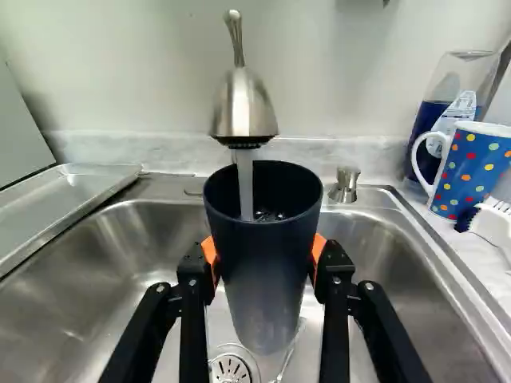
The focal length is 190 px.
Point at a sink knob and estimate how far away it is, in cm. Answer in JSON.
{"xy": [345, 184], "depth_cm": 34.6}
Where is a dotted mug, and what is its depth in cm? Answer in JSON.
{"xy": [470, 171], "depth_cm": 26.9}
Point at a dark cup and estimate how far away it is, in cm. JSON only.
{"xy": [268, 271], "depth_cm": 10.1}
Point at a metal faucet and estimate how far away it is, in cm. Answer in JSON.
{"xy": [243, 108], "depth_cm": 12.5}
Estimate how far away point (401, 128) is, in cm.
38.5
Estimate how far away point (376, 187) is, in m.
0.39
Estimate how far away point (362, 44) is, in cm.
32.8
